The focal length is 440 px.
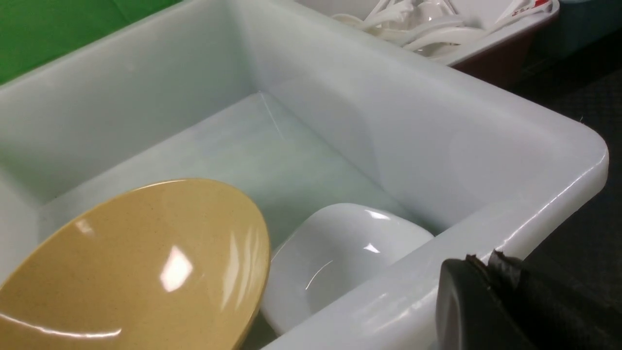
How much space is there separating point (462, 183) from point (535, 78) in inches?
10.53

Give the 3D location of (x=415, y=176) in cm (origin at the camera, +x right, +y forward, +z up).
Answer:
(8.5, 36.2, 0.4)

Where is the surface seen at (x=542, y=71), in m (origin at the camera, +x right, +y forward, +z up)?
(0.262, 0.503, 0.125)

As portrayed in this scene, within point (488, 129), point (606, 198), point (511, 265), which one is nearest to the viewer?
point (511, 265)

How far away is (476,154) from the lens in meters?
0.280

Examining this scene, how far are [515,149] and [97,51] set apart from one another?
0.480m

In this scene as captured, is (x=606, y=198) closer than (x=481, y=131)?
No

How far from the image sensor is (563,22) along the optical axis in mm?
469

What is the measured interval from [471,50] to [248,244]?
10.43 inches

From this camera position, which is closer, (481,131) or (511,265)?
(511,265)

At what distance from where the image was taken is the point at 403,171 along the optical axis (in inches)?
14.81

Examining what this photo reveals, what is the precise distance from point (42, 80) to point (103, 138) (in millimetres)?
97

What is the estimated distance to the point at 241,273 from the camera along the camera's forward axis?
0.323 metres

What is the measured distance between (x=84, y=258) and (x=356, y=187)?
0.839ft

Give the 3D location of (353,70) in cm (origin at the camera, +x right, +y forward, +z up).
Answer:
(3.4, 37.3, 9.3)

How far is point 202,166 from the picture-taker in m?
0.549

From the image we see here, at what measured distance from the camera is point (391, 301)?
18.0 cm

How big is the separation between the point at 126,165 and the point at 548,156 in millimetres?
525

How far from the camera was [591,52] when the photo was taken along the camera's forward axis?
50.6 centimetres

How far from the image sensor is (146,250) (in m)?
0.387

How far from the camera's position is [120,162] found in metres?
0.599

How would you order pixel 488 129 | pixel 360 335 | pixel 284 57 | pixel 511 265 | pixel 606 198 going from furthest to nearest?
pixel 284 57, pixel 606 198, pixel 488 129, pixel 360 335, pixel 511 265

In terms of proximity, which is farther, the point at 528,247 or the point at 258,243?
the point at 258,243
